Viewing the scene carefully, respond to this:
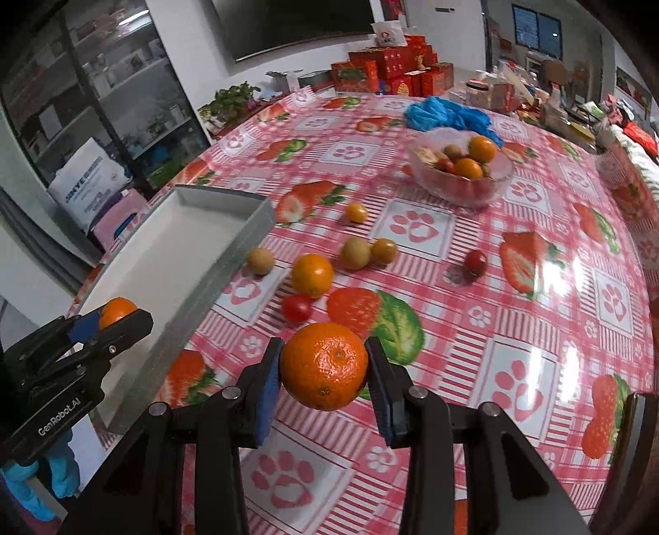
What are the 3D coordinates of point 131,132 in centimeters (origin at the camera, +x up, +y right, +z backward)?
(83.6, -107.6, -92.7)

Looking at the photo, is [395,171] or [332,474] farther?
[395,171]

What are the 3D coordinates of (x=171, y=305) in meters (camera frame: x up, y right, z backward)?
(-0.026, -0.166, -0.241)

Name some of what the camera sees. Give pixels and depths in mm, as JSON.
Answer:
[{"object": "tray", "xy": [247, 234], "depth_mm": 241}, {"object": "red tomato", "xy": [297, 307], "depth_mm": 189}, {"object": "kiwi", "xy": [260, 260], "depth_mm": 225}, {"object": "crumpled blue bag", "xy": [447, 115], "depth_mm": 344}]

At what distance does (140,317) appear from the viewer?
132 millimetres

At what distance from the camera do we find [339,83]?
1.622 metres

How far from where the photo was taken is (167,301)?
245 mm

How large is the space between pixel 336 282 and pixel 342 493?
0.548 ft

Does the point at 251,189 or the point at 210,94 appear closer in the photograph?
the point at 251,189

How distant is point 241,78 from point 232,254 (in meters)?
1.923

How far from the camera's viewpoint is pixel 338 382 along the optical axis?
0.306ft

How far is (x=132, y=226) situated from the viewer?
313 mm

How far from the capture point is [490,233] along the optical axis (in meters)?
0.210

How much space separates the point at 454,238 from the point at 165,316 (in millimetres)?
306

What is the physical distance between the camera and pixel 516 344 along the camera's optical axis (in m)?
0.148

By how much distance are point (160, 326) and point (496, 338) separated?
0.315 m

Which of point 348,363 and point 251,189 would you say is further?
point 251,189

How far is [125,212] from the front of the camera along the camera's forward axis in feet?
2.765
